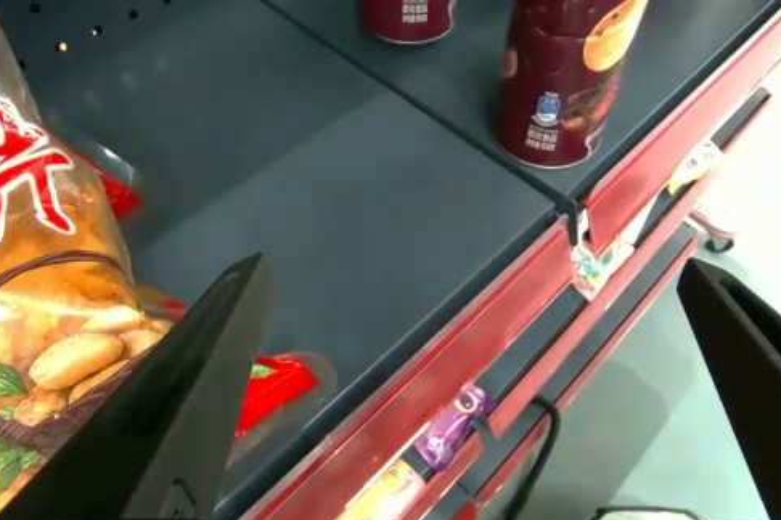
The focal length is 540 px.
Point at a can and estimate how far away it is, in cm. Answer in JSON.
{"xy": [571, 34], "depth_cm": 25.3}
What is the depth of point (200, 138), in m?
0.32
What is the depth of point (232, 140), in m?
0.32
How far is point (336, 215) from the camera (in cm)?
29.0
